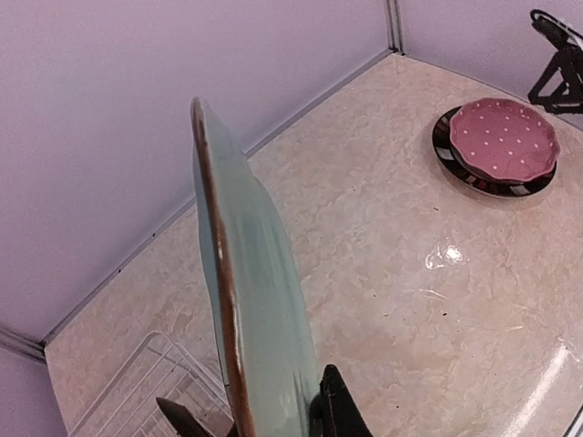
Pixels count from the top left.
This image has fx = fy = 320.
**Question:** what is distance of the surface at x=455, y=196 to the camera
(1) 999 mm
(2) 2161 mm
(3) 462 mm
(4) 213 mm
**Answer:** 3

**Question:** Estimate the true distance between the surface at x=157, y=314 and the surface at x=421, y=265.
(1) 197 mm
(2) 419 mm
**Answer:** 2

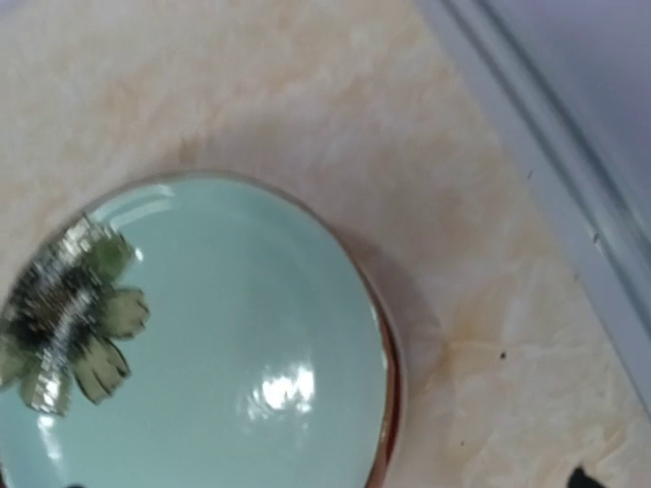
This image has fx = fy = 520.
**Question:** what is distance of the surface at x=243, y=102 to the camera
(1) 231 mm
(2) 161 mm
(3) 329 mm
**Answer:** 3

**Question:** Estimate the true distance between the surface at x=206, y=405 and the surface at x=267, y=24.
(1) 131 mm
(2) 257 mm
(3) 67 mm
**Answer:** 2

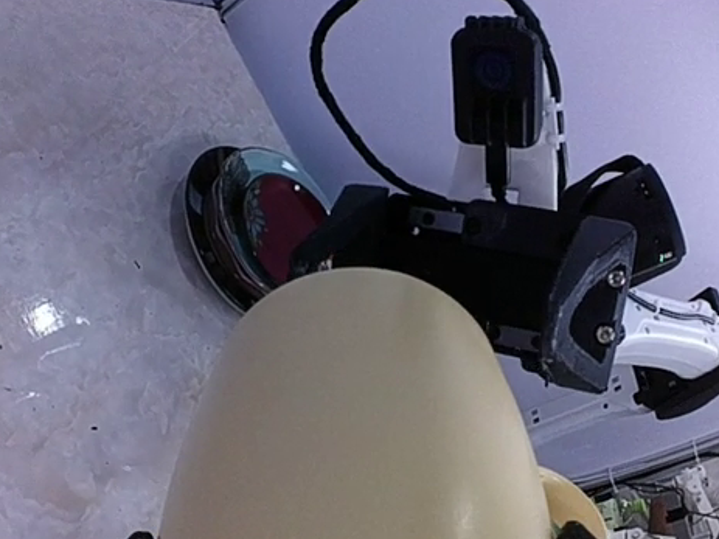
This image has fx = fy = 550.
**Question:** what is distance of the surface at x=642, y=295 to the camera
(1) 395 mm
(2) 1028 mm
(3) 637 mm
(4) 1658 mm
**Answer:** 1

**Question:** Estimate the true distance between the surface at x=275, y=215 and the surface at x=685, y=160.
(1) 1221 mm
(2) 555 mm
**Answer:** 2

